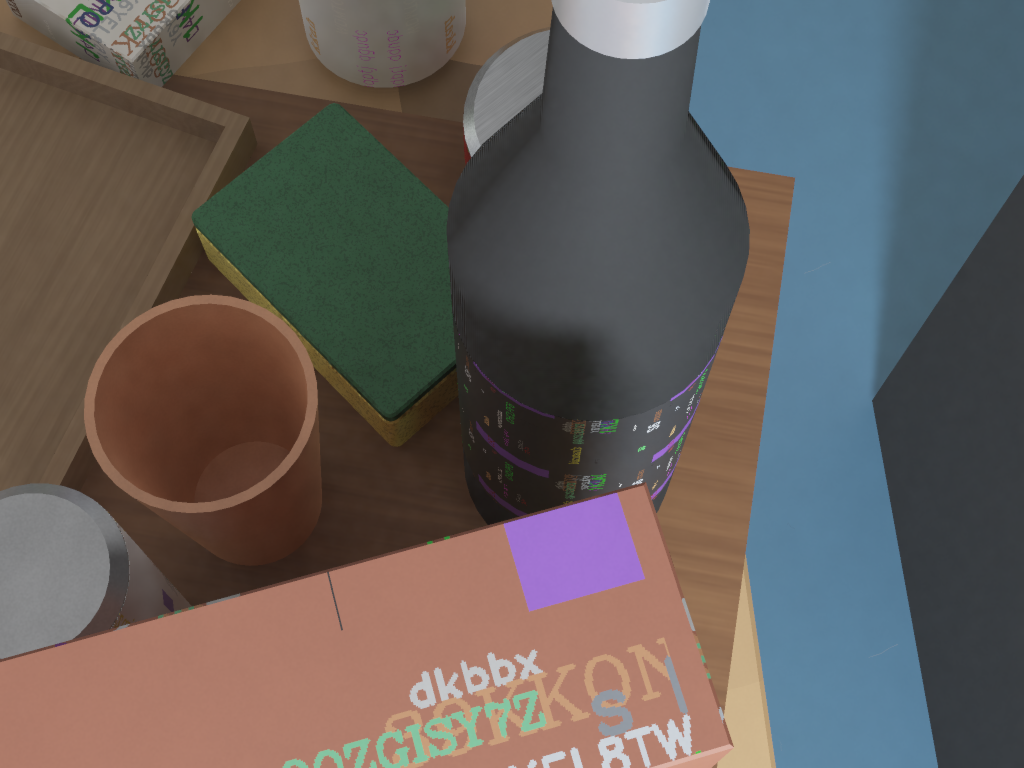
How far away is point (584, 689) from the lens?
0.29 meters

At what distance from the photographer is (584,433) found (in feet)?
1.31

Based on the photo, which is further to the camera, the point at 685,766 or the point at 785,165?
the point at 785,165

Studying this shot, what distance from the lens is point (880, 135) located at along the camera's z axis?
149.4 centimetres

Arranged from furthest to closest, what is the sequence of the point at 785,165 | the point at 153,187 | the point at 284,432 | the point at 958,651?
the point at 785,165
the point at 958,651
the point at 153,187
the point at 284,432

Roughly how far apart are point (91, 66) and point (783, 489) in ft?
2.99

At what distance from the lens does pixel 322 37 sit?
22.62 inches

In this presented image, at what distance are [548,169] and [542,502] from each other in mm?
167

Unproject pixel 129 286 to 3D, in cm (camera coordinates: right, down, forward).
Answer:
(-14.6, -3.7, 56.3)

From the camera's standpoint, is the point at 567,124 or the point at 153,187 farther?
the point at 153,187

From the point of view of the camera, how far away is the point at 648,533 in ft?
0.99

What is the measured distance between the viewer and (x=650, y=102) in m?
0.29

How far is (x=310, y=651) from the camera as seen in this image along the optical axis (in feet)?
0.96

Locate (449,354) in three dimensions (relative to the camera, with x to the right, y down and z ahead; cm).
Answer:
(-2.2, -1.0, 52.0)

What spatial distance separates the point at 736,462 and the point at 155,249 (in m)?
0.24

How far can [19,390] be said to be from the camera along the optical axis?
0.55 meters

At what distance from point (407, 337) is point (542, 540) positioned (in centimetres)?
22.9
